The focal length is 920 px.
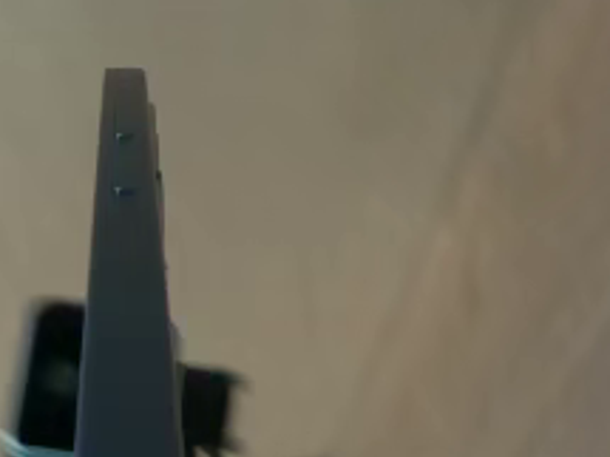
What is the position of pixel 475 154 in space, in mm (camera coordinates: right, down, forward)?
(108, -48, 626)

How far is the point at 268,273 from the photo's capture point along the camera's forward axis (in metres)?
0.69

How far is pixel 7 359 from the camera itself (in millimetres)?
703

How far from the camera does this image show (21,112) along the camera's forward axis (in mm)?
509

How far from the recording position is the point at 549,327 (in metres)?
0.57

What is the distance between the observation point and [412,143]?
0.61 m

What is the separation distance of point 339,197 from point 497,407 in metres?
0.17

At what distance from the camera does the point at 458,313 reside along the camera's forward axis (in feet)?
2.23

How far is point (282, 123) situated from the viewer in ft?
1.87

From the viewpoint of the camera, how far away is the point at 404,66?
1.827ft

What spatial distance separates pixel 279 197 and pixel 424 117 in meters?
0.11

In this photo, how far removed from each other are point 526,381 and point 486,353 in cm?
4.8

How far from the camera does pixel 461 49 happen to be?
55.8 centimetres

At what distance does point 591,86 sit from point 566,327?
13.9 cm

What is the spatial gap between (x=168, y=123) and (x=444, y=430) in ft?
1.10

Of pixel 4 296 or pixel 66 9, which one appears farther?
pixel 4 296

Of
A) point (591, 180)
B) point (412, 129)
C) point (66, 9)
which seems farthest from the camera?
point (412, 129)

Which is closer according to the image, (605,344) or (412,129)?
(605,344)

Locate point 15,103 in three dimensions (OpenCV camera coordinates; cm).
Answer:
(-16.5, -7.1, 50.4)

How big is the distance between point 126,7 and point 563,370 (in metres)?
0.32

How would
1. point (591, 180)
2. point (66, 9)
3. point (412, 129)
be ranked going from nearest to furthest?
point (66, 9) < point (591, 180) < point (412, 129)

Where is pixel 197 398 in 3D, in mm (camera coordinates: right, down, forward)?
(-31, 48, 262)

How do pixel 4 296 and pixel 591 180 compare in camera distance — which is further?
pixel 4 296
